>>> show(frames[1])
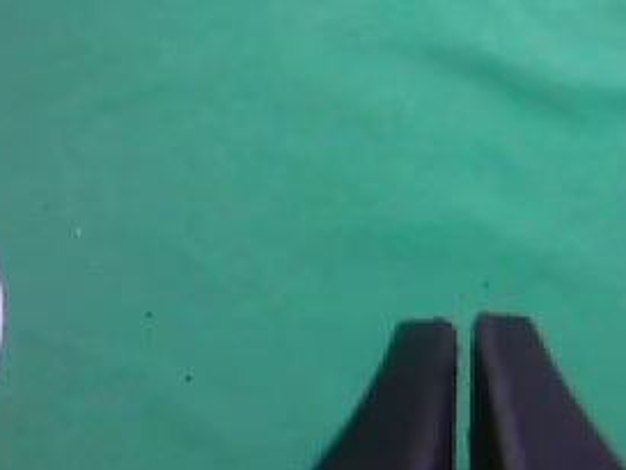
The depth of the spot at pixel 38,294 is 13.9 inches.
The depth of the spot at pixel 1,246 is 14.3 inches.
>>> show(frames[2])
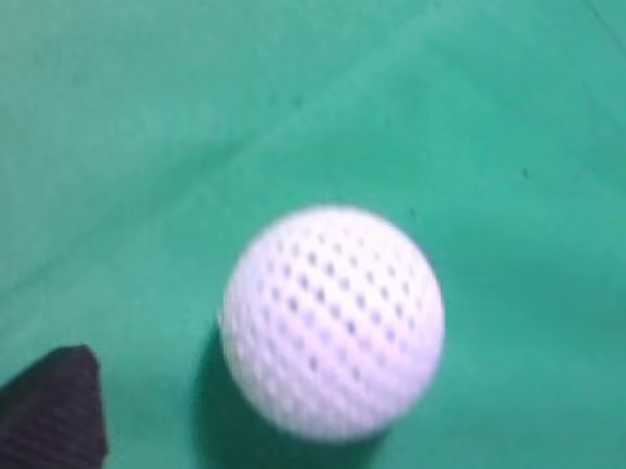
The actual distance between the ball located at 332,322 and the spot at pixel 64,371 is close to 1.6 inches.
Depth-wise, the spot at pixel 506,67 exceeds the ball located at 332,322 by 1.5 inches.
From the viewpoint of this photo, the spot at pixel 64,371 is 4.2 inches away.
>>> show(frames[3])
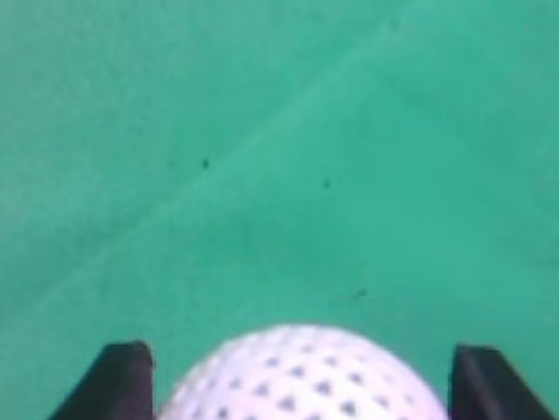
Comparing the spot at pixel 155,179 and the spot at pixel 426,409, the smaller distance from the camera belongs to the spot at pixel 426,409.
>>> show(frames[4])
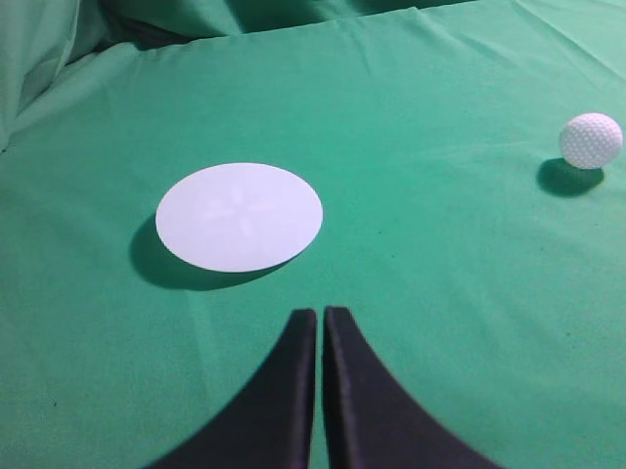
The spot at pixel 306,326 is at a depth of 4.1 inches.
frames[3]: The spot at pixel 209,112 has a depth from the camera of 5.6 inches.
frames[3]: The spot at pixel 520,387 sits 4.1 inches from the camera.
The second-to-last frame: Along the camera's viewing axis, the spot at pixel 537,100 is 6.0 inches out.
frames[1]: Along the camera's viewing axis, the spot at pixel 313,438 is 12.7 inches out.
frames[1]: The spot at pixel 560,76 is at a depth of 14.7 inches.
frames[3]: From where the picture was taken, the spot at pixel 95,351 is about 5.8 inches away.
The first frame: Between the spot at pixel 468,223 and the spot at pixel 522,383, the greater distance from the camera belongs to the spot at pixel 468,223.
